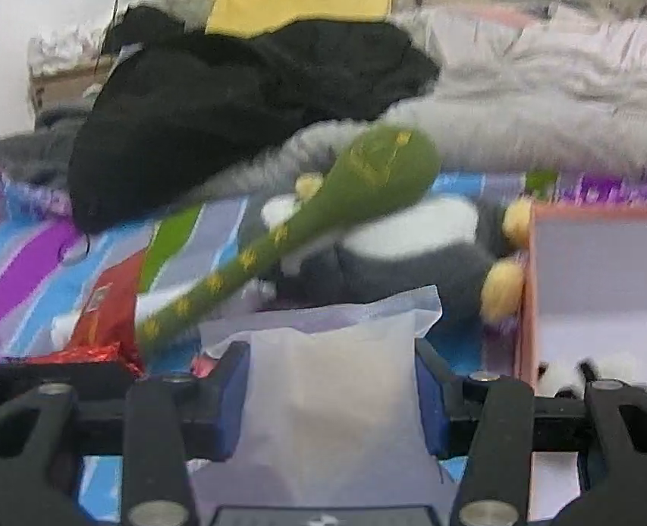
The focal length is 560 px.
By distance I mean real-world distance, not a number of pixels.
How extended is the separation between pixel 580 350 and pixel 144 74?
72.4 centimetres

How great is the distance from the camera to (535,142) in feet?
2.31

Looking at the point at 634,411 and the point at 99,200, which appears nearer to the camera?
the point at 634,411

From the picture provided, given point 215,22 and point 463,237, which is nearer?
point 463,237

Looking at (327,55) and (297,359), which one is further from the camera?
(327,55)

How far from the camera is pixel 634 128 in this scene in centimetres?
71.4

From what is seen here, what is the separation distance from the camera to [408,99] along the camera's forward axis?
84.8 centimetres

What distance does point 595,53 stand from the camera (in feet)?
3.37

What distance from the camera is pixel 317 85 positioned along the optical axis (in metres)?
0.81

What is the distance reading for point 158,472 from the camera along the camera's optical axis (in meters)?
0.07

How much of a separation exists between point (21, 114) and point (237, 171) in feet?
4.78

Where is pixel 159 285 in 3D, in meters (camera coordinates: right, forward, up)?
(-0.189, 0.634, -0.028)

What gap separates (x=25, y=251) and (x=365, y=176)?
0.52 m

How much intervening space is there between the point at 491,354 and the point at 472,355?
1.7 centimetres

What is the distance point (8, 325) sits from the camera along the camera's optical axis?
0.59m

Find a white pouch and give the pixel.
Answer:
(328, 387)

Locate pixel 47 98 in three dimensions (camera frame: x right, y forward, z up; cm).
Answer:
(-101.5, 182.7, 58.7)

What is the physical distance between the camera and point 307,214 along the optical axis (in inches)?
20.98
